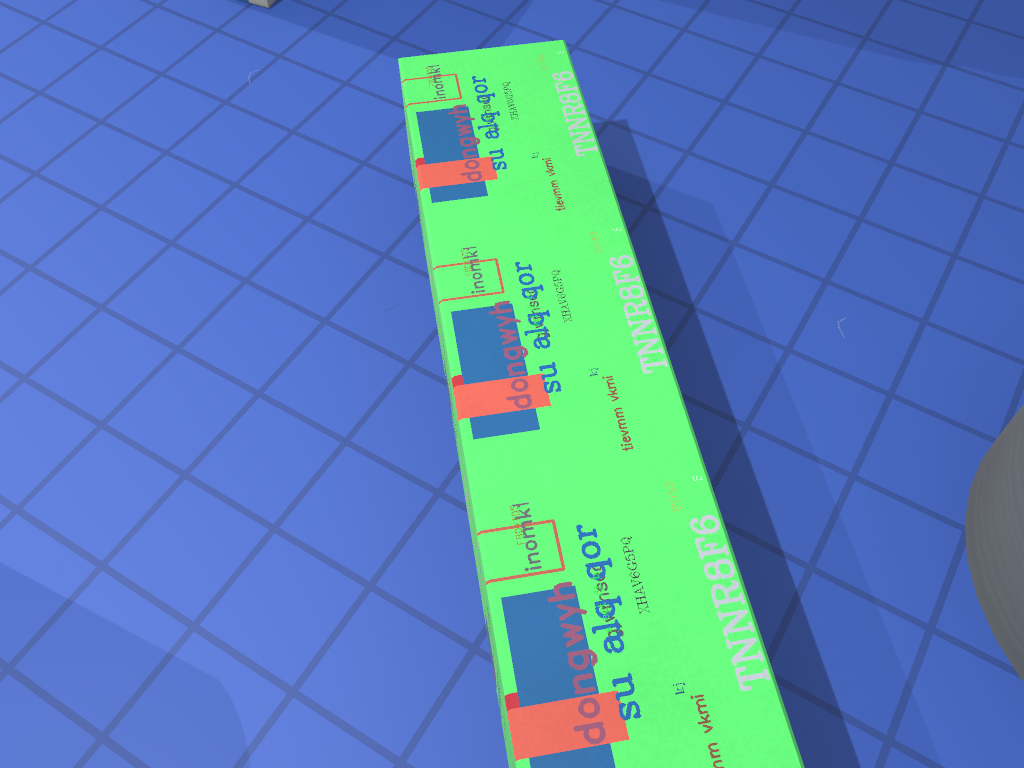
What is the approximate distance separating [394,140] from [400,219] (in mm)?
34

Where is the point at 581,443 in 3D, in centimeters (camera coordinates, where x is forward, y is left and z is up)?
(19.2, -1.4, -1.2)

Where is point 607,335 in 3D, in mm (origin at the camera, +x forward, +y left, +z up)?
(207, -21, 10)

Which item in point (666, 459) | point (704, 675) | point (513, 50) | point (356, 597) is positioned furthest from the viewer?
point (513, 50)

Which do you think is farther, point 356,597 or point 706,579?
point 356,597

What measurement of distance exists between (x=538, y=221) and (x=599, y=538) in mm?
82

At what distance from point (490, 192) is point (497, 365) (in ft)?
0.169

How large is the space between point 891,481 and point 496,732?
11.1 centimetres

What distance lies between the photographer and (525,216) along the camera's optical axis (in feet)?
0.746

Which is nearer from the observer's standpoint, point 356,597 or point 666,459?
point 666,459

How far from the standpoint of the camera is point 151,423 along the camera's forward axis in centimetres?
24.1

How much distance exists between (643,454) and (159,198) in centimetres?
17.7

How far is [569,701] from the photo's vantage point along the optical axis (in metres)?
0.163

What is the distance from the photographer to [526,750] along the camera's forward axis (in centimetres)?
15.8

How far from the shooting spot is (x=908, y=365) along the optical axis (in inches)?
9.87

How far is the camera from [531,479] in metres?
0.187

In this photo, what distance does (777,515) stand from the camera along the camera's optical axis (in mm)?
226

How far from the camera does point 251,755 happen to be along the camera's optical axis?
0.642ft

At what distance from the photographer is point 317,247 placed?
10.83 inches

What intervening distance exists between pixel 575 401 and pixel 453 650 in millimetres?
61

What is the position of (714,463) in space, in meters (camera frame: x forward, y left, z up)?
(0.234, -0.049, -0.019)

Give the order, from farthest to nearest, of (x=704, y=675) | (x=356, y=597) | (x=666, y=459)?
(x=356, y=597) > (x=666, y=459) > (x=704, y=675)

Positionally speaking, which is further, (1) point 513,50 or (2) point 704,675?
(1) point 513,50
